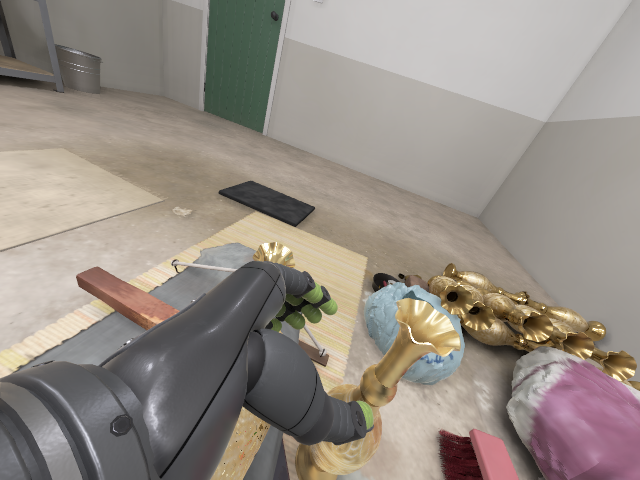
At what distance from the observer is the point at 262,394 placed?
85 mm

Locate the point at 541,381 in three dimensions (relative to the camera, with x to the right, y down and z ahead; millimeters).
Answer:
(478, 306, 506)

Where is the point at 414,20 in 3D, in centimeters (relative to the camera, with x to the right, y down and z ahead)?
(76.8, -178.5, 190.4)

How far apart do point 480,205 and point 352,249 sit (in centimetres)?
196.9

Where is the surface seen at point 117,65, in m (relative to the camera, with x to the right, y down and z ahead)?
(-1.963, -1.691, 2.270)

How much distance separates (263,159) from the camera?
1.782m

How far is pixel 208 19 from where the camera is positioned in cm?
234.3

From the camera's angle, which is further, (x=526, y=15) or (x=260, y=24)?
(x=260, y=24)

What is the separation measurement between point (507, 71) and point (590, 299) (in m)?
1.831

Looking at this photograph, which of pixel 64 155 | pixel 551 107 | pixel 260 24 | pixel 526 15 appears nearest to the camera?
pixel 64 155

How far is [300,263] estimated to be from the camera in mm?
806

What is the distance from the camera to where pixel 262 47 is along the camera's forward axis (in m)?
2.303

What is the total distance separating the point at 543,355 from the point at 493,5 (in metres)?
2.461

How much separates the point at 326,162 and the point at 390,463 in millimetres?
2324

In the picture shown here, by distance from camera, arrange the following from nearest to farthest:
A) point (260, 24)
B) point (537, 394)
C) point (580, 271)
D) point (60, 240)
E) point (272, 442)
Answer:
point (272, 442) → point (537, 394) → point (60, 240) → point (580, 271) → point (260, 24)

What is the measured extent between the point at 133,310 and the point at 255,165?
54.27 inches

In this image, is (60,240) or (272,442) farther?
(60,240)

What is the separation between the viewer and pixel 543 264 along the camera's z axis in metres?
1.354

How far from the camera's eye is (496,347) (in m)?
0.748

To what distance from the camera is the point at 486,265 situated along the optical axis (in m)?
1.324

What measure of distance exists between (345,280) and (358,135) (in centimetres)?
199.2

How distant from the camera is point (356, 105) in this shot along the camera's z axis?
2266mm

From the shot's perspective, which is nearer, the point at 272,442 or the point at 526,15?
the point at 272,442
